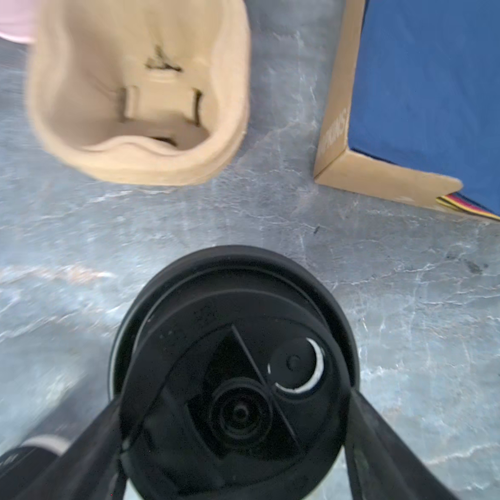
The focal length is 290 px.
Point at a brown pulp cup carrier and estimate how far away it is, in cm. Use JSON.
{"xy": [136, 89], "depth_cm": 17.9}
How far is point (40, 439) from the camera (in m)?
0.195
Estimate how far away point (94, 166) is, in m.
0.135
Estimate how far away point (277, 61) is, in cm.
19.8
